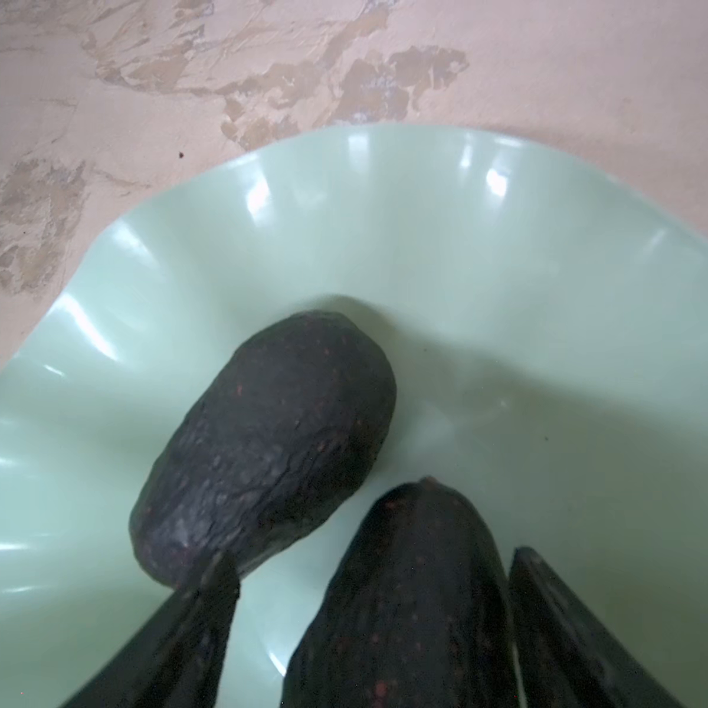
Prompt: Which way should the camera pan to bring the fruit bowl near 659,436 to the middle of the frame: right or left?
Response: right

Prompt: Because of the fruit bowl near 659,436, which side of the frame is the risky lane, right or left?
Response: right

